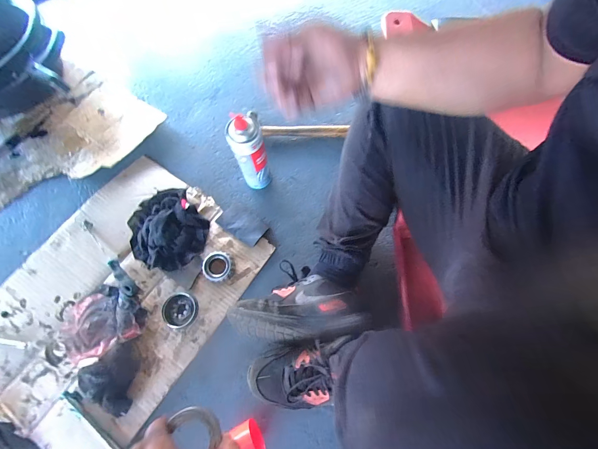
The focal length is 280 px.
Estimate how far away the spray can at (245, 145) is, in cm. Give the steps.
Opposite edges: (239, 113), (255, 189)
Real size: about 16.8 cm
Size in pixels = sqrt((255 - 239)^2 + (189 - 113)^2) = 78 px
Distance from the camera = focal length * real size / size in pixels = 280 * 16.8 / 78 = 60.3 cm
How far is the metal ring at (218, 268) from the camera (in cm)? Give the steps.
Opposite edges: (201, 267), (234, 267)
Real size: about 7.3 cm
Size in pixels = 234 - 201 = 33 px
Distance from the camera = focal length * real size / size in pixels = 280 * 7.3 / 33 = 61.9 cm
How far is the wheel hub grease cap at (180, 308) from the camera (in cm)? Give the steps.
Opposite edges: (161, 310), (198, 310)
Real size: about 7.7 cm
Size in pixels = 198 - 161 = 37 px
Distance from the camera = focal length * real size / size in pixels = 280 * 7.7 / 37 = 58.3 cm
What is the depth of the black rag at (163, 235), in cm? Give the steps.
Opposite edges: (169, 188), (169, 272)
Real size: about 19.3 cm
Size in pixels = 272 - 188 = 84 px
Distance from the camera = focal length * real size / size in pixels = 280 * 19.3 / 84 = 64.3 cm
